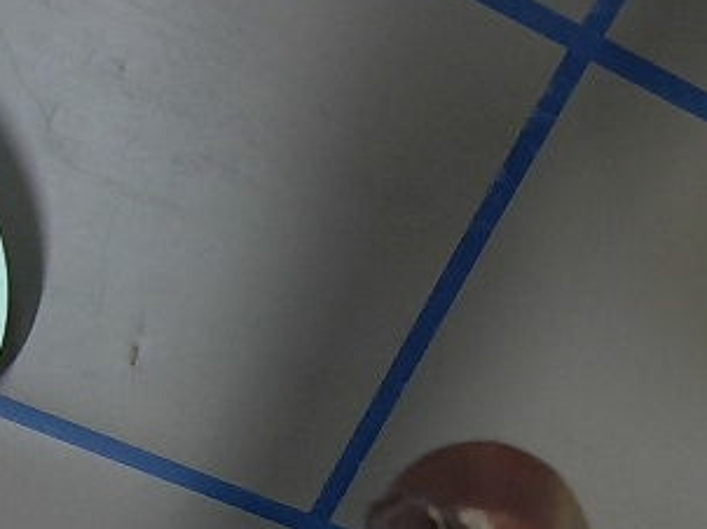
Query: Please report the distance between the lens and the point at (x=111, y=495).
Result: Approximately 47.5 centimetres.
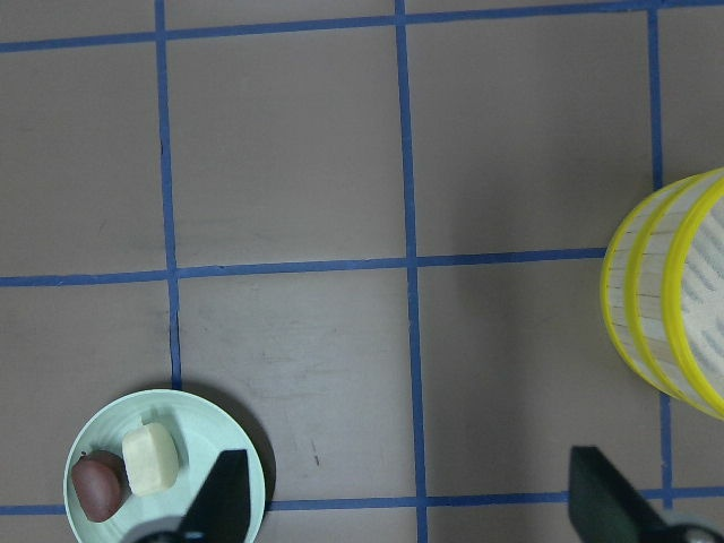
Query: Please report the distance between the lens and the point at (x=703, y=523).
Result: Approximately 51.1 centimetres.
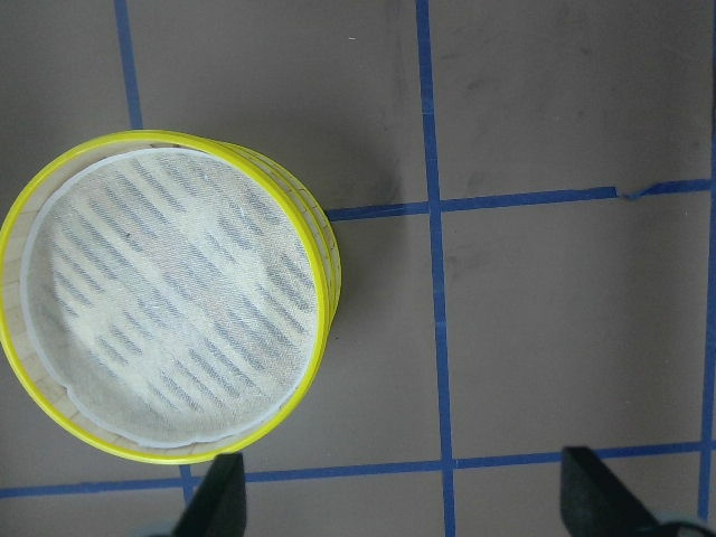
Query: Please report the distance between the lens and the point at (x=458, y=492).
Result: Approximately 48.3 centimetres.
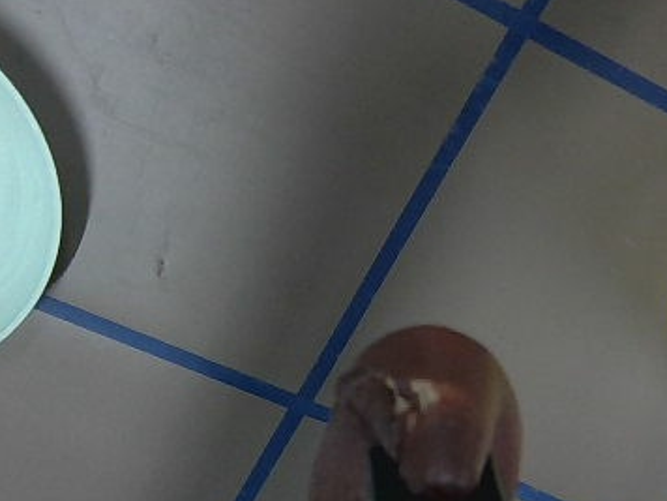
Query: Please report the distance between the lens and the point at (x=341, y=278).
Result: Approximately 46.2 centimetres.
